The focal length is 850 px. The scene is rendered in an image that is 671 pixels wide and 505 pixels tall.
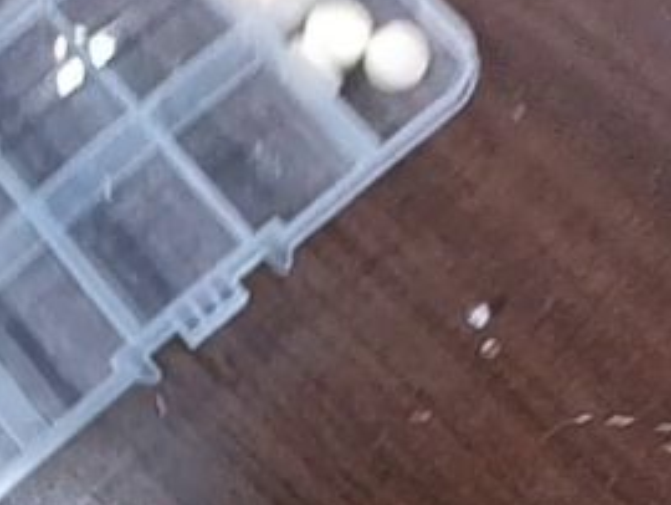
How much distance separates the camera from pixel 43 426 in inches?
5.59

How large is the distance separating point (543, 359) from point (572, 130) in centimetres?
4.4

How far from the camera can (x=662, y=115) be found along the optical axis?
158 mm

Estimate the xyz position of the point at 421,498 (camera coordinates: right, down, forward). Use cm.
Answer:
(1.6, 4.3, 14.5)

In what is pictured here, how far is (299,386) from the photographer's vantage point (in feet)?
0.483

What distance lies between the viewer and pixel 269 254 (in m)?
0.148

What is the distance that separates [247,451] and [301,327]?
0.024 meters

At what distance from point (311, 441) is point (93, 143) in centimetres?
6.7

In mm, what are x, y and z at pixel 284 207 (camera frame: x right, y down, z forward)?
(-9, -8, 149)

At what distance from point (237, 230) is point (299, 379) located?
0.028m

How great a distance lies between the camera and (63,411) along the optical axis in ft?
0.467

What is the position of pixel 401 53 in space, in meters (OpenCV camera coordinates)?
(0.012, -0.036, 0.152)

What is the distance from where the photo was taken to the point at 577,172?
0.155 m

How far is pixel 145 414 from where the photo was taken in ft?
0.478

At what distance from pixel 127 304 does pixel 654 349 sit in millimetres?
97

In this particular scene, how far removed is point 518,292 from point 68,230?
0.269 ft

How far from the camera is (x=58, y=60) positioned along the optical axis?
0.151m

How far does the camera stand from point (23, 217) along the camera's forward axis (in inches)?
5.76
